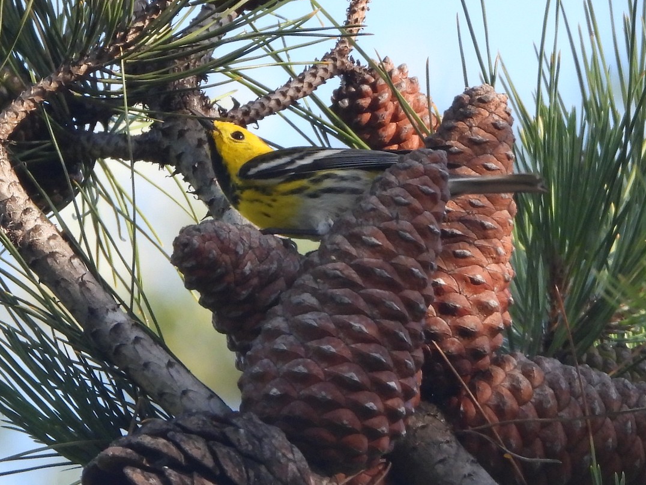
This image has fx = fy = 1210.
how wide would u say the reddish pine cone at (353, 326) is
~5.1 centimetres
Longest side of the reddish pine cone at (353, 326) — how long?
~11.2 centimetres
